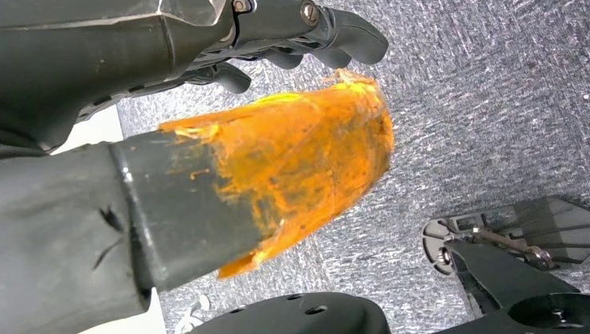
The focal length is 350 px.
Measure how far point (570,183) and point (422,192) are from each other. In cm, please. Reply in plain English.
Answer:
The segment joining point (570,183) and point (422,192) has a length of 20.9 centimetres.
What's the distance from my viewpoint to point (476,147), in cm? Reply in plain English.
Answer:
Point (476,147) sits 55.7 centimetres from the camera.
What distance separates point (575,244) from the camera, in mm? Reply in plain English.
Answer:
Point (575,244) lies at roughly 476 millimetres from the camera.
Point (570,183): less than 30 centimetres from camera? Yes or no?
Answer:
no
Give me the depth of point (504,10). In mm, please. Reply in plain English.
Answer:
In this image, the depth of point (504,10) is roughly 514 millimetres.
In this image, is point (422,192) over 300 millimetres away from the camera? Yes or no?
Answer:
yes
